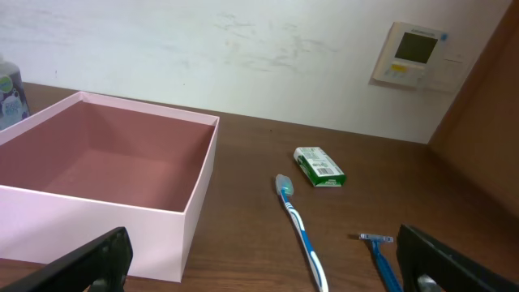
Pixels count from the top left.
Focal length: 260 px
camera range to the toothbrush @ (x=284, y=182) = 40 cm
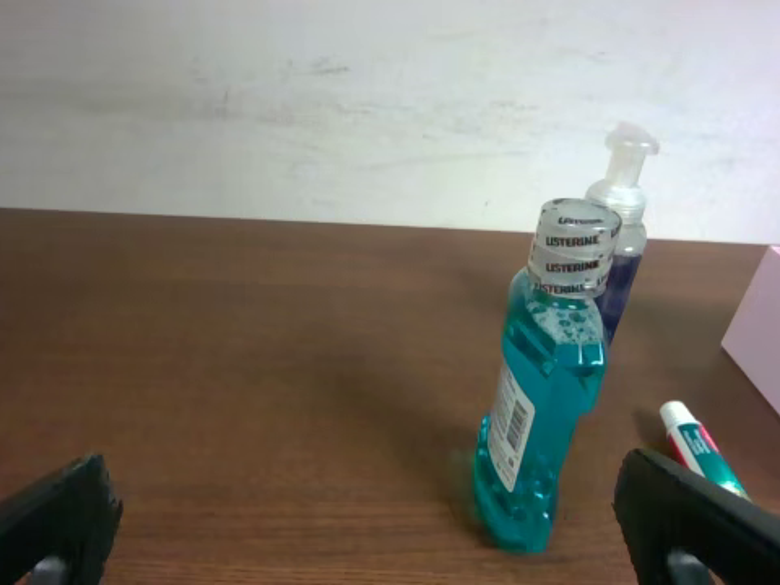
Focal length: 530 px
camera range to the mouthwash bottle @ (x=553, y=342) = 20 cm
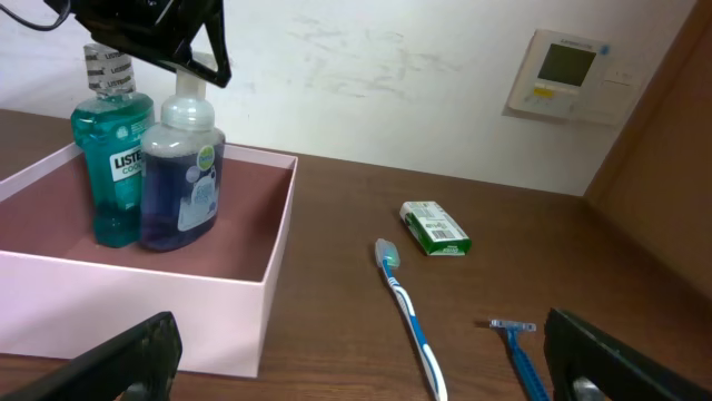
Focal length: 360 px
camera range to the green mouthwash bottle @ (x=112, y=117) = 29 cm
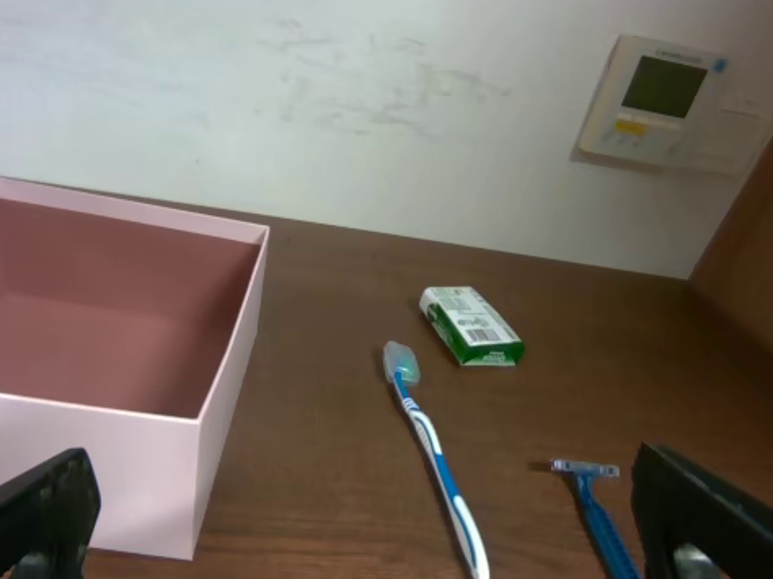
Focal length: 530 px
camera range to the toothbrush @ (x=400, y=361) = 40 cm
